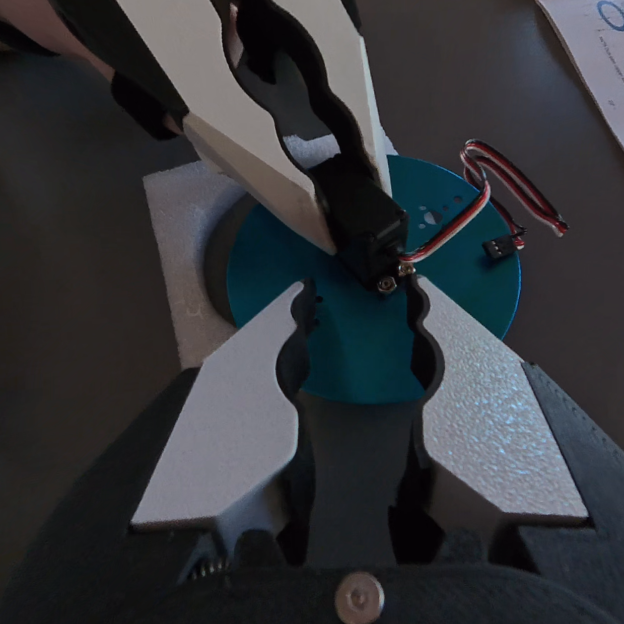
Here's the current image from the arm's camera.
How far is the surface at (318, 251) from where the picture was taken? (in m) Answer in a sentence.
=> In camera coordinates, the surface at (318, 251) has a depth of 0.17 m.
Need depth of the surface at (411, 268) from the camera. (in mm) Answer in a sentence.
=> From the viewpoint of this photo, the surface at (411, 268) is 150 mm away.
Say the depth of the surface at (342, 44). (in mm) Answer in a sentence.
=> Along the camera's viewing axis, the surface at (342, 44) is 143 mm out.
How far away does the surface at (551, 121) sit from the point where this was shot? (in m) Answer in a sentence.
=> The depth of the surface at (551, 121) is 0.21 m.
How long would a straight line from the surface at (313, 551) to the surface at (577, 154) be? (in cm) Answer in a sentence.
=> The Euclidean distance from the surface at (313, 551) to the surface at (577, 154) measures 22 cm.
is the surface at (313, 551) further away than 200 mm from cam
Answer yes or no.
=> No.
